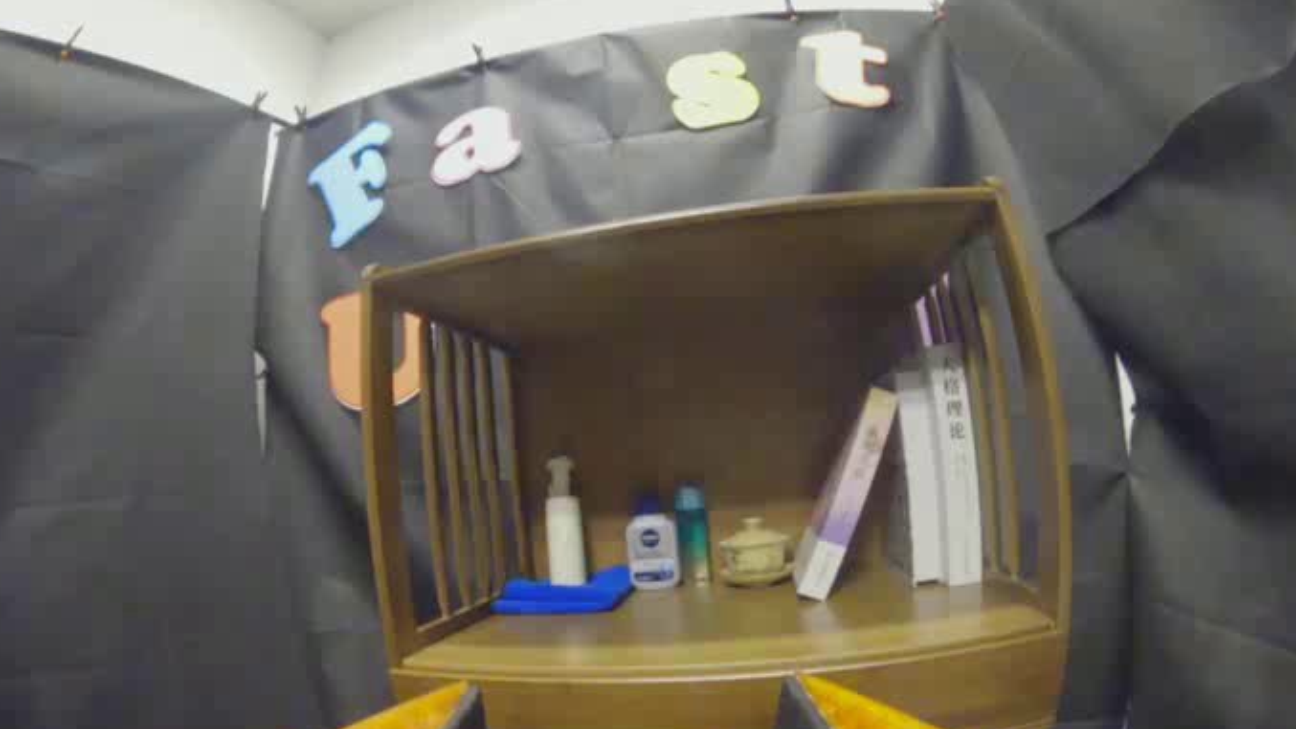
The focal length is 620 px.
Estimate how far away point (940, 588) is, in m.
0.55
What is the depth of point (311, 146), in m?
1.39
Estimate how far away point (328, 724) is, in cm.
112.9
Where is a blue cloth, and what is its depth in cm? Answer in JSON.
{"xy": [531, 599], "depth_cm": 67.1}
